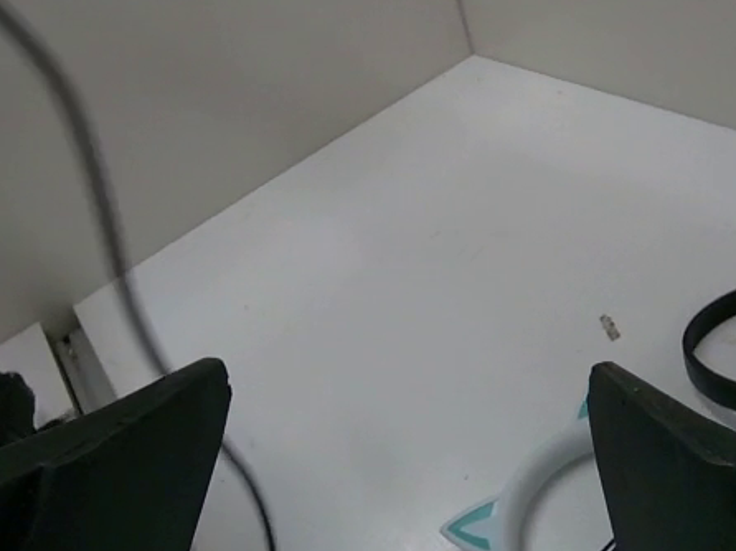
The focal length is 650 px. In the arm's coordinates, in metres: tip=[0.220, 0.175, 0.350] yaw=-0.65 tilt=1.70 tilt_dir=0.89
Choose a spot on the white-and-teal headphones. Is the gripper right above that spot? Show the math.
White-and-teal headphones: at (487, 530)
Going straight down, the gripper lands: below the picture
Gap right in the picture ≈ -0.033 m
Gap up in the picture ≈ 0.121 m
Picture right, in the arm's axes = (cos(yaw), sin(yaw)) = (cos(-0.65), sin(-0.65)) = (0.796, -0.605)
Picture up, in the arm's axes = (-sin(yaw), cos(yaw)) = (0.605, 0.796)
Move = gap right × picture right + gap up × picture up = -0.033 × (0.796, -0.605) + 0.121 × (0.605, 0.796) = (0.047, 0.116) m
New position = tip + move = (0.220, 0.175) + (0.047, 0.116) = (0.267, 0.291) m
Length of the move = √(0.047² + 0.116²) = 0.125 m
Lined up (within 0.02 m)? 0.125 ≥ 0.02, so no
